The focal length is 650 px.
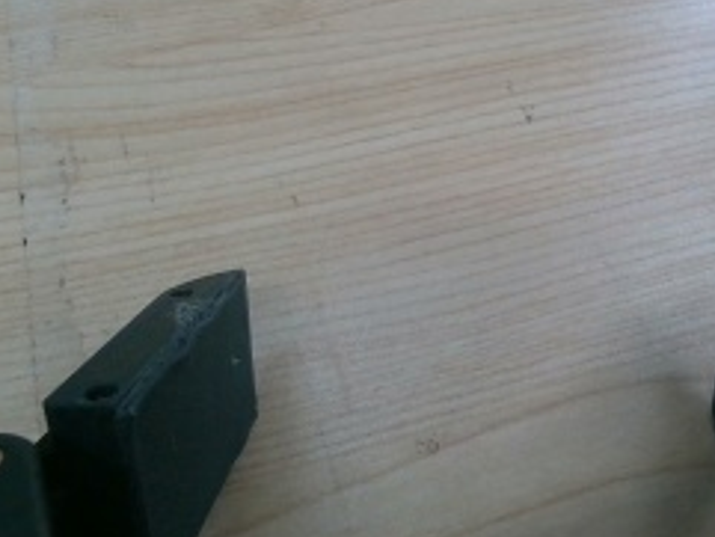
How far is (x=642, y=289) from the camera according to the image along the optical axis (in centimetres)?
10.8

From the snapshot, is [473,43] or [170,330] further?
[473,43]

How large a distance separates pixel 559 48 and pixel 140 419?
0.382ft

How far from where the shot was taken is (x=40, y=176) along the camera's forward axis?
0.132 metres

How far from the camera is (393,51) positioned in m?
0.141

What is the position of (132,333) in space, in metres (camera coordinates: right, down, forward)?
(-0.026, 0.008, 0.077)

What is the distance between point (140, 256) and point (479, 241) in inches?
2.40

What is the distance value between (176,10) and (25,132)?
1.70 inches

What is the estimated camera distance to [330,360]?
0.107m

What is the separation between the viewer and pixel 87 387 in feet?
0.217

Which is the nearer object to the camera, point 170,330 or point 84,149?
point 170,330

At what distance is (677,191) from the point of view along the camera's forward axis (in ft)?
0.384

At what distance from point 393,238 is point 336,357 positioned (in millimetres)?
25

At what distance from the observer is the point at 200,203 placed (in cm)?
12.5

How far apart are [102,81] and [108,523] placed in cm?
10.5

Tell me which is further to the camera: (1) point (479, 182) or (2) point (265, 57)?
(2) point (265, 57)

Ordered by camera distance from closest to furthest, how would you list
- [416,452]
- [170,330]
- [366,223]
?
1. [170,330]
2. [416,452]
3. [366,223]

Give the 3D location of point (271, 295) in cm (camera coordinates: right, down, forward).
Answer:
(-1.5, 0.5, 11.4)

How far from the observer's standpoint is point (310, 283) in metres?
0.115

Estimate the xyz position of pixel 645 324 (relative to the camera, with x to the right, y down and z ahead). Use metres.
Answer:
(0.049, 0.010, 0.105)

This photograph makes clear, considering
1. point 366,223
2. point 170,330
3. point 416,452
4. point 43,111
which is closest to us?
point 170,330

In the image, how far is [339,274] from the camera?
0.115 metres
